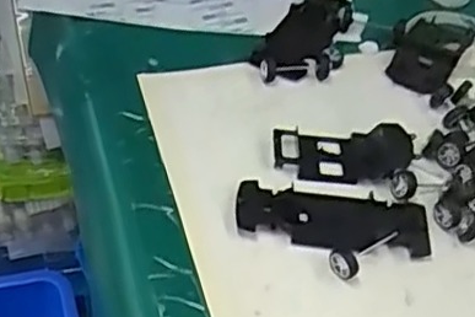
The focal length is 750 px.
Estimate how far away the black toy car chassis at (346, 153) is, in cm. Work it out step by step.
Edges: (274, 158), (414, 151)
True size ≈ 10.0 cm
Size in the image = √((414 − 274)² + (158 − 151)²) = 140 px
Depth = focal length × true size / size in the image = 750 × 10.0 / 140 = 53.6 cm
